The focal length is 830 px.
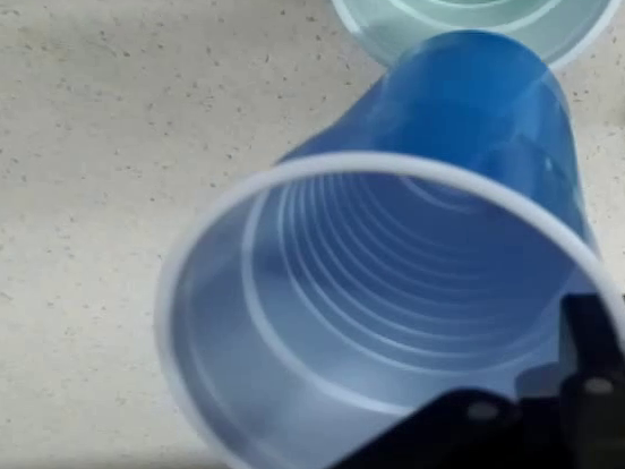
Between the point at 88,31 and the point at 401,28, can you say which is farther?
the point at 88,31

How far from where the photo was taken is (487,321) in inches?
8.26

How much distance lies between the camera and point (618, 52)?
0.377m

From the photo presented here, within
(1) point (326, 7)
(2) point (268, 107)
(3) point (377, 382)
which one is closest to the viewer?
(3) point (377, 382)

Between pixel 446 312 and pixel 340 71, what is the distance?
21.4 centimetres

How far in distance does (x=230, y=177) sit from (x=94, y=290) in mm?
124

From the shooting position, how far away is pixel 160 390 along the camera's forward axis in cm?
56.9

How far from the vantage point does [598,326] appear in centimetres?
14.4

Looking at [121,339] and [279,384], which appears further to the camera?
[121,339]

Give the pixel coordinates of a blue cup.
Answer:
(485, 101)

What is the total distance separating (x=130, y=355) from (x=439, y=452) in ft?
1.518

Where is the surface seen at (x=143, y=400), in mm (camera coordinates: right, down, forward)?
(-110, 111, 578)

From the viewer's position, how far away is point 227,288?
0.178 m

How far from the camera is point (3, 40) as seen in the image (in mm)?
415

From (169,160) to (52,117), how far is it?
0.188 ft

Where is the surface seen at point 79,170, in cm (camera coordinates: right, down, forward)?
(-11.7, -3.2, 45.9)

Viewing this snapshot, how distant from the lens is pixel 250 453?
0.174m

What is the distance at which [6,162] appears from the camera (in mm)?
461
